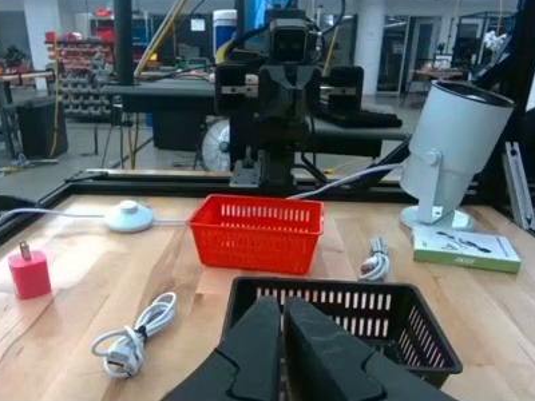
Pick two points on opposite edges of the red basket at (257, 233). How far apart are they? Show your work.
True span ≈ 14.4 cm
Opposite edges: (192, 228), (317, 238)
Apparent span = sqrt((317 - 192)^2 + (238 - 228)^2) = 125 px
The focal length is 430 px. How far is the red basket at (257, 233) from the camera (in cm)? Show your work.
Depth = focal length * true span / apparent span = 430 * 14.4 / 125 = 49.5 cm
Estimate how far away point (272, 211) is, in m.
0.58
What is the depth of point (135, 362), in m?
0.36
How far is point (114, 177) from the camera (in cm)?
80.3
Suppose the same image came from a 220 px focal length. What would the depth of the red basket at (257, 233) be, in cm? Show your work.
Depth = focal length * true span / apparent span = 220 * 14.4 / 125 = 25.3 cm
